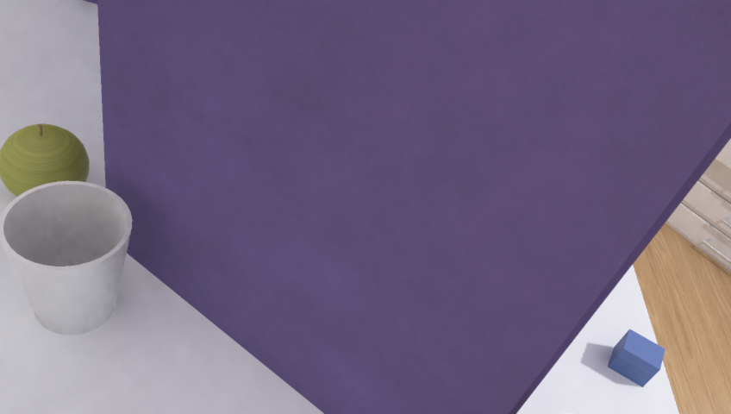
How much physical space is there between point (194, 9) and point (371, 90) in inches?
4.40

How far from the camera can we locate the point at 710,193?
2.067 m

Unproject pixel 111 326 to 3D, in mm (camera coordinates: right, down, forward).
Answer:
(-180, 85, 471)

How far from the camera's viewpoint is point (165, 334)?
476 mm

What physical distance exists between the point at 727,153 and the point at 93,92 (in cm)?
186.0

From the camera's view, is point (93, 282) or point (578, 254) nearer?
point (578, 254)

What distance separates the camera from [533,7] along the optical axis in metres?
0.240

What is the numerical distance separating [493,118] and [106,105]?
278 millimetres

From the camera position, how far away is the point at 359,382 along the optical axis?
1.372ft

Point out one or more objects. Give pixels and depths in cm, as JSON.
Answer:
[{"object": "cup", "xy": [67, 240], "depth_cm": 47.0}, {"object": "block", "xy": [636, 358], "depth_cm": 53.2}]

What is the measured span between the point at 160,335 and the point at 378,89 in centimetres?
27.5

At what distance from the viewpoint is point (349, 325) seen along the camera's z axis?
0.395 m

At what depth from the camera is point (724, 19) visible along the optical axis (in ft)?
0.677

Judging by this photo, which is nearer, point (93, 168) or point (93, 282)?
point (93, 282)

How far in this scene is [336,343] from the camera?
0.412 m

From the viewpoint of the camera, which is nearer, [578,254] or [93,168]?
[578,254]

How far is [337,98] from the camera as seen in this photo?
31.5cm

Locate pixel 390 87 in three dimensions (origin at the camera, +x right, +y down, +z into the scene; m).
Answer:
(0.011, -0.053, 0.294)
